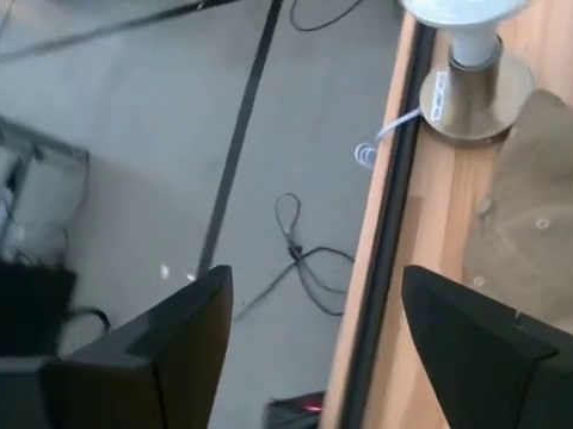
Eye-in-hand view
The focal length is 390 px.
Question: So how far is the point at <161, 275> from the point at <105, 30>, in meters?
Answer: It comes to 1.964 m.

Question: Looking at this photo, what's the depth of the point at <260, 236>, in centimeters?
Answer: 155.8 cm.

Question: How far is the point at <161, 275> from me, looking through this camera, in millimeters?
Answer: I'd estimate 1786 mm.

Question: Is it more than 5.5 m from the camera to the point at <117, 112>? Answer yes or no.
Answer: No.

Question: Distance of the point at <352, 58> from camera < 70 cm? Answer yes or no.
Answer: No.

